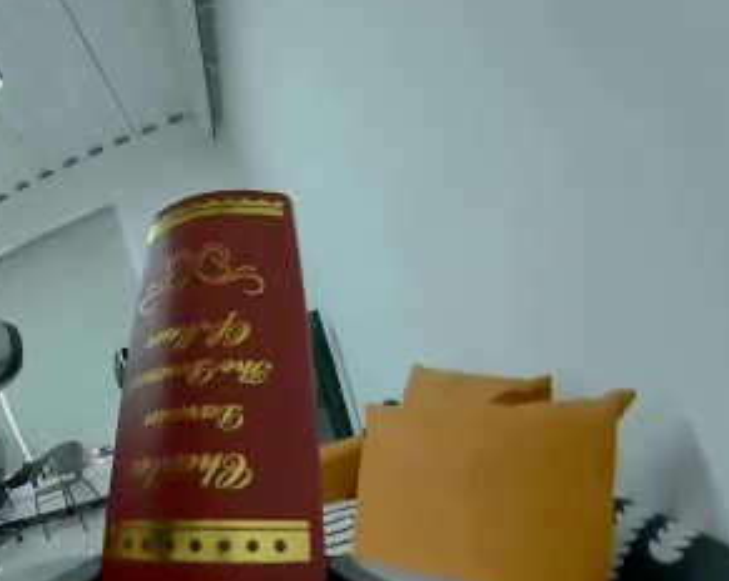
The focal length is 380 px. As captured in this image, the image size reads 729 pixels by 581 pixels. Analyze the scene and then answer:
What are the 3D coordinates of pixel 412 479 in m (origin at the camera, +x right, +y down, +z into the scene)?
(0.076, 0.247, 0.484)

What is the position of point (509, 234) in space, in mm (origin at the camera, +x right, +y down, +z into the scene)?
(226, -90, 626)

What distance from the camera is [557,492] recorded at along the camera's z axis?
0.366m

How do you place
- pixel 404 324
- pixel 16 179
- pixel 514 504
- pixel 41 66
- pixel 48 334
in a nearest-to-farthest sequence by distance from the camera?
pixel 514 504 → pixel 404 324 → pixel 41 66 → pixel 16 179 → pixel 48 334

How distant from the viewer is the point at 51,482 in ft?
6.964

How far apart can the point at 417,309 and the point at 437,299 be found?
0.349 feet

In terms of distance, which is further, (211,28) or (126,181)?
(126,181)

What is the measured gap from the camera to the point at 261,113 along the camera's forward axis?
1758 millimetres

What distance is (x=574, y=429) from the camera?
40.0 centimetres

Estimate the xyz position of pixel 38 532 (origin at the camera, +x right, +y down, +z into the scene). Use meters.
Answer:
(-2.495, 1.883, 1.827)

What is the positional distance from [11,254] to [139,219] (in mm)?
1278

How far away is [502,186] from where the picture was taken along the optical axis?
2.004 feet

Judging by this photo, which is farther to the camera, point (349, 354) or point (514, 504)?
point (349, 354)

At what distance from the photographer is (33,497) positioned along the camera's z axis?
2.005 meters

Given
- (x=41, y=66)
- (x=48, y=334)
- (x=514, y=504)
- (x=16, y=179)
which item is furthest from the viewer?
(x=48, y=334)

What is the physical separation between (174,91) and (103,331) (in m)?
1.988

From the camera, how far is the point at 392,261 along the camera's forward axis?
1066 mm

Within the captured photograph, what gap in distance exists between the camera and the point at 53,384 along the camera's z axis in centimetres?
242.7

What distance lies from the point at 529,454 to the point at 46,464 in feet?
11.173

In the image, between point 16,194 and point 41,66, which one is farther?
point 16,194

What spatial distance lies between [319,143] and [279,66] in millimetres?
361

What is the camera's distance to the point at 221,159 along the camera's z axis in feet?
9.639

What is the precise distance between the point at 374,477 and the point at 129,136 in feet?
10.386
